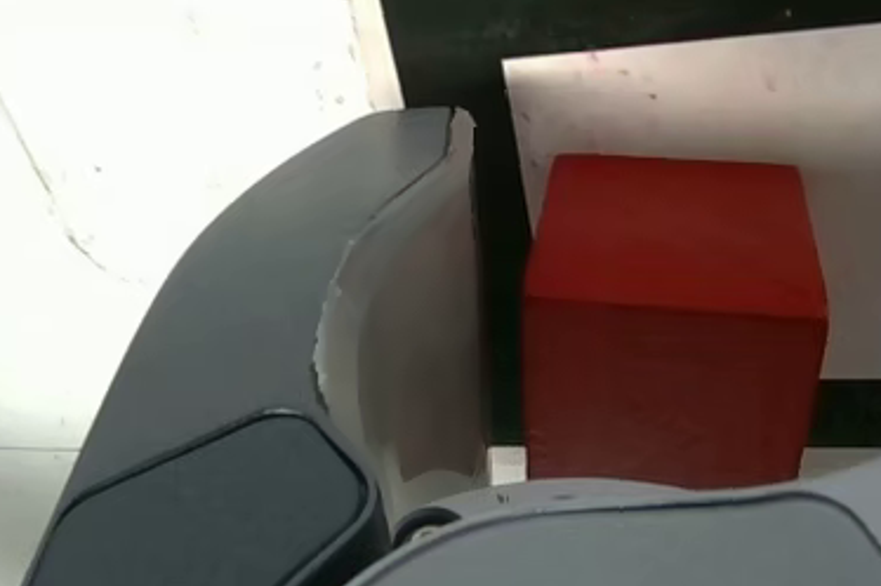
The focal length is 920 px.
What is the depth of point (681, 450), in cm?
13.2
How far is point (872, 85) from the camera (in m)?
0.141
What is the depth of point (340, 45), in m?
0.154
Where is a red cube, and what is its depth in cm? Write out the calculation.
Position in the image: (674, 321)
Endpoints: (523, 314), (826, 330)
Size in pixels = √((826 - 523)² + (330 - 314)²) = 303 px
Physical size ≈ 4.0 cm
Depth = focal length · physical size / size in pixels = 920 · 4.0 / 303 = 12.1 cm
